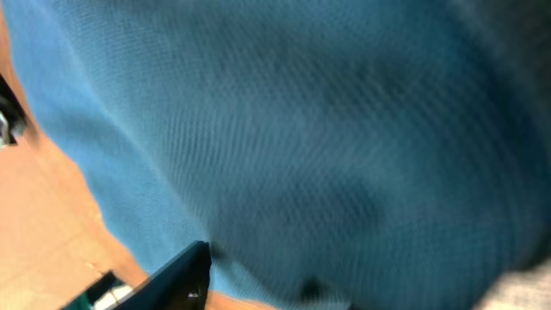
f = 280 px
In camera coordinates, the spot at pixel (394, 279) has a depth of 7 cm.
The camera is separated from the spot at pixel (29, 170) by 80 cm.
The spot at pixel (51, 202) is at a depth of 83 cm.
